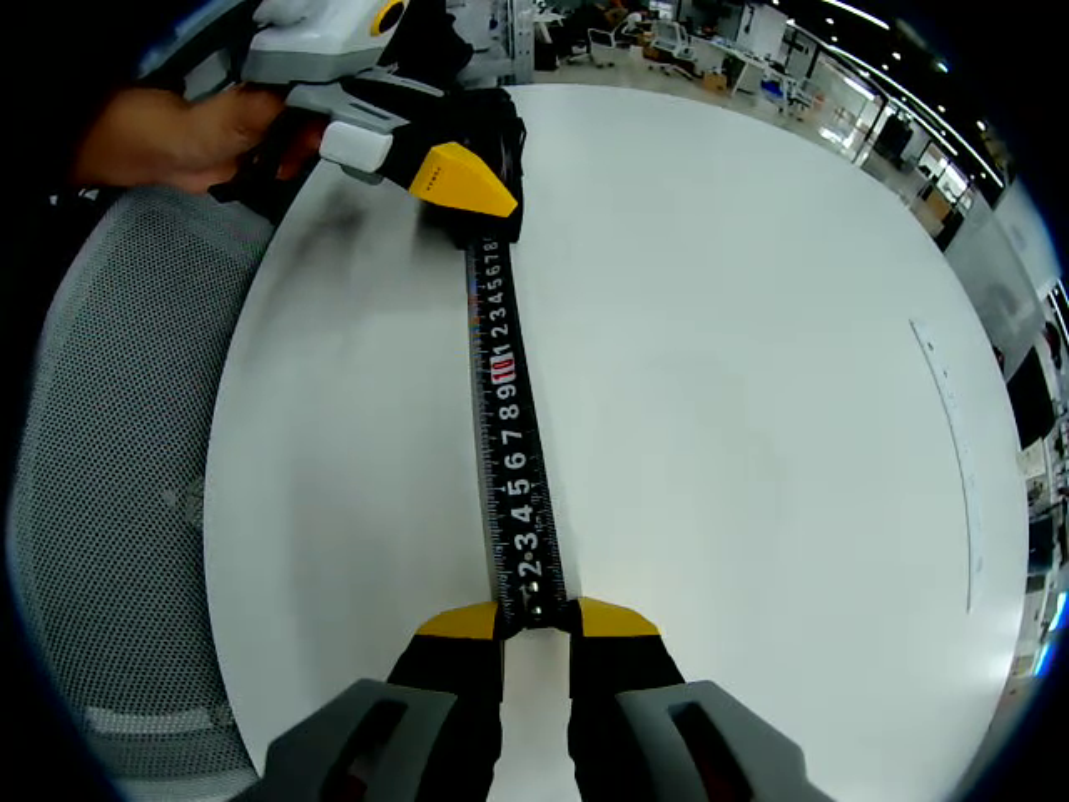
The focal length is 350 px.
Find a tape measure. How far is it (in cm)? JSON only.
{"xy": [518, 510], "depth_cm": 11.6}
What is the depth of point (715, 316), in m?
0.164
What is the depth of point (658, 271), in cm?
17.3
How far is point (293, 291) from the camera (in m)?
0.179
